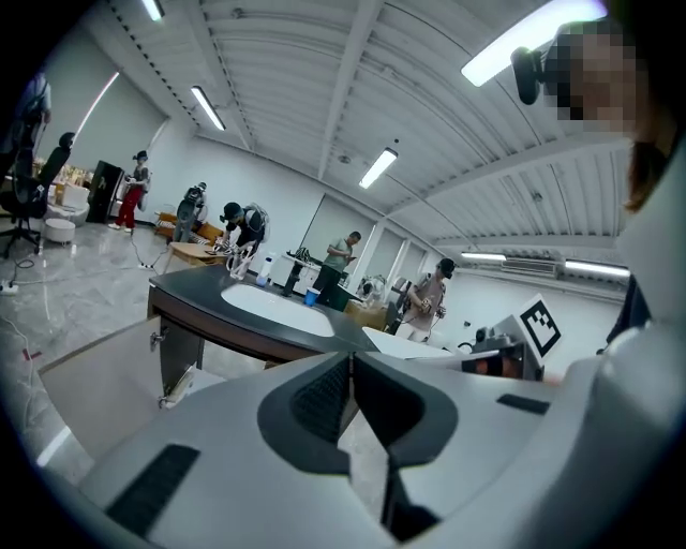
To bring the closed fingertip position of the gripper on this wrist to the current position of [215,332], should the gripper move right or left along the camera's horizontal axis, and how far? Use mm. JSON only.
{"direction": "left", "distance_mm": 348}

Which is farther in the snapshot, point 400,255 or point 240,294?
point 400,255

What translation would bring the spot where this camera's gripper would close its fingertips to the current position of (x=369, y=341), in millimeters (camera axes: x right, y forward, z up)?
(96, 553, -241)

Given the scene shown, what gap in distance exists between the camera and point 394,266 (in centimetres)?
452.8

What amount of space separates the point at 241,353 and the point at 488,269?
5457 millimetres

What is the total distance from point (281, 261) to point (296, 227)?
1.009 metres

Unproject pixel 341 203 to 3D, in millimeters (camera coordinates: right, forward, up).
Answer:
(-94, 4014, 1833)

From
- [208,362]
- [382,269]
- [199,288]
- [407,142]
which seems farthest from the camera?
[382,269]

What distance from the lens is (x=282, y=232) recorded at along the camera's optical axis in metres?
3.686

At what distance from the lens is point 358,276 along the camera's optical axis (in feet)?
14.169

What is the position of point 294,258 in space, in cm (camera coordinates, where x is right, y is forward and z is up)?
(-105.9, 328.2, 30.4)

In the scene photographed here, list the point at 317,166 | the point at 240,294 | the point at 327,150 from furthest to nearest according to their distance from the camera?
the point at 317,166, the point at 327,150, the point at 240,294

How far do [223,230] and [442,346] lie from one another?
676.6 centimetres

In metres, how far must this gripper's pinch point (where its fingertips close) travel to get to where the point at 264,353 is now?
0.401

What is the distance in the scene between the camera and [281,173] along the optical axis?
11.419 ft

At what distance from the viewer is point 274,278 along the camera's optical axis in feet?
10.789

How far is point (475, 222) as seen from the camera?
2.635 meters

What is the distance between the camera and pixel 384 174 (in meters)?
2.458

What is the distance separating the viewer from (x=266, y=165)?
3351mm

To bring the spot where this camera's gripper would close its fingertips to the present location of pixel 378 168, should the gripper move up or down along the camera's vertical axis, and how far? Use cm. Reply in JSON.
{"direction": "up", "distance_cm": 159.8}

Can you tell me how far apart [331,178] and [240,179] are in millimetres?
2246

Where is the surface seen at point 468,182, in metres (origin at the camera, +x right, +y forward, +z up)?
(1.637, 1.665, 1.201)

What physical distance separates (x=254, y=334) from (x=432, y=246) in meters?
4.952

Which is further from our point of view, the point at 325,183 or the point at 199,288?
the point at 325,183

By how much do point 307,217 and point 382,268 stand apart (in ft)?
7.980

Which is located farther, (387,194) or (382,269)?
(382,269)

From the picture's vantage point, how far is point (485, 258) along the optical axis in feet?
11.967
